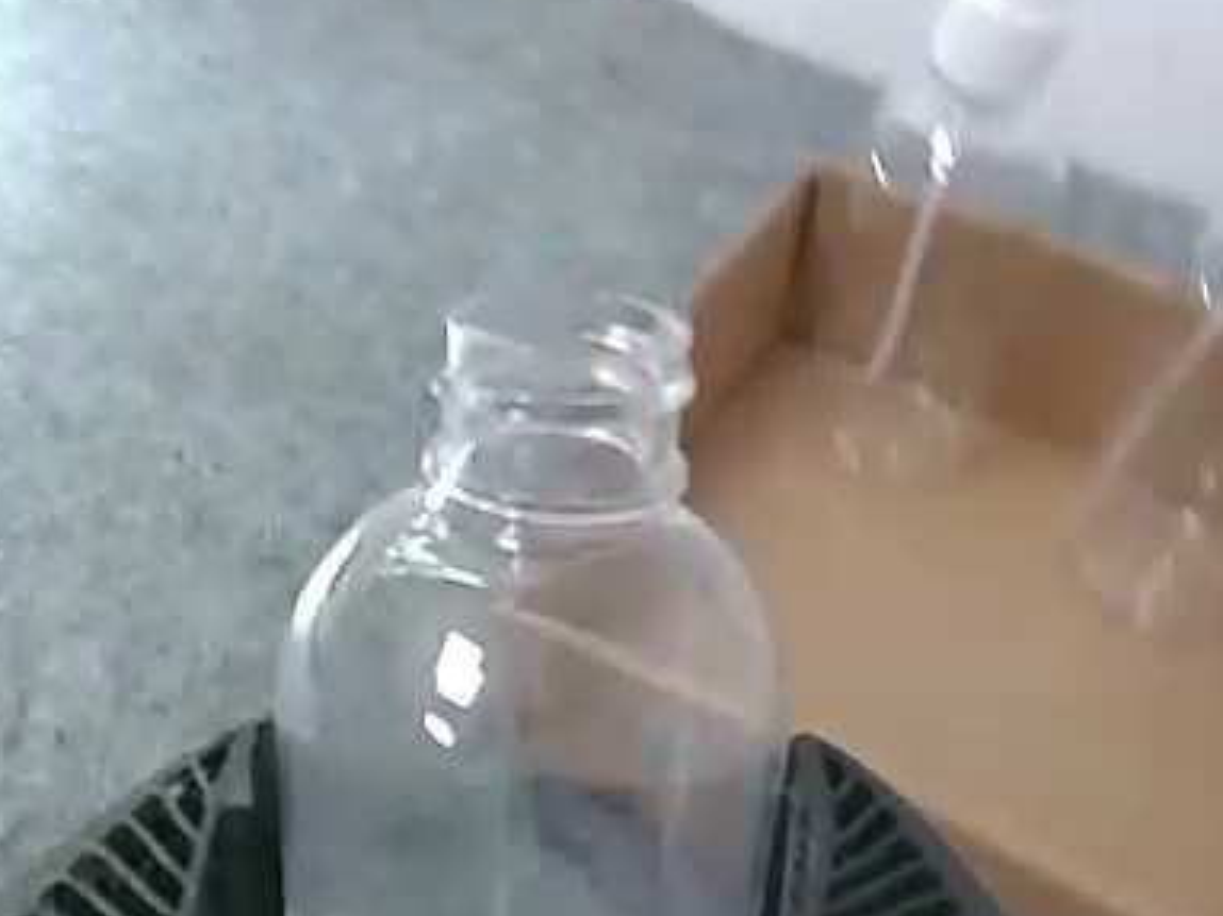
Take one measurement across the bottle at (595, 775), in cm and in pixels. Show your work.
True size ≈ 4.2 cm
Opposite edges: (282, 775), (774, 775)
Size in pixels = 774 - 282 = 492 px
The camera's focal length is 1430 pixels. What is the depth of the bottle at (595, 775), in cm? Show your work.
Depth = focal length * true size / size in pixels = 1430 * 4.2 / 492 = 12.2 cm
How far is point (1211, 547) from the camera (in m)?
0.31
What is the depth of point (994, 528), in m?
0.32
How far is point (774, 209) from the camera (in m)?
0.33
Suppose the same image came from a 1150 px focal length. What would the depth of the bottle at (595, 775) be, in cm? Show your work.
Depth = focal length * true size / size in pixels = 1150 * 4.2 / 492 = 9.8 cm
